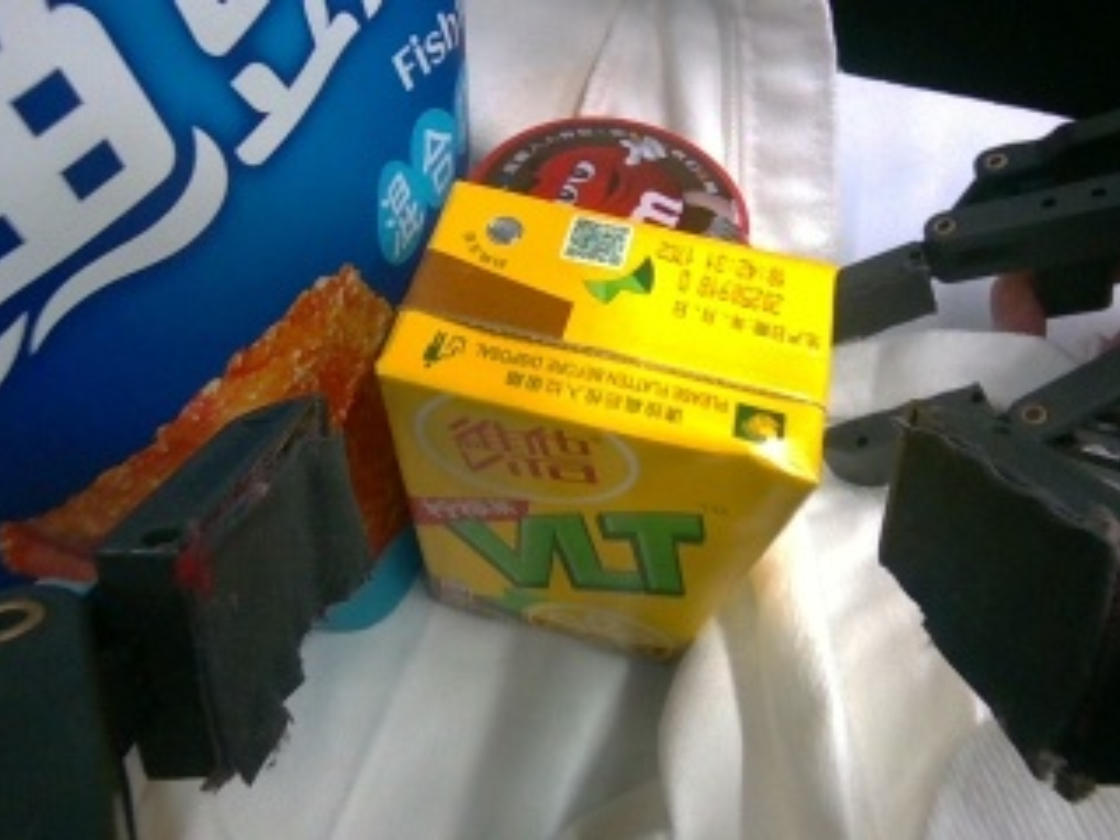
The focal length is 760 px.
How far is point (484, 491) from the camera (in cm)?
13.1
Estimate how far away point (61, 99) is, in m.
0.074
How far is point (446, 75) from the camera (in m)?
0.136
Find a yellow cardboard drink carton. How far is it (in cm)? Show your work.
Location: (607, 358)
Edge pixels: (382, 379), (818, 479)
Apparent span = sqrt((818 - 382)^2 + (479 - 379)^2) = 447 px
Real span ≈ 6.1 cm
Depth = focal length * real span / apparent span = 760 * 6.1 / 447 = 10.4 cm
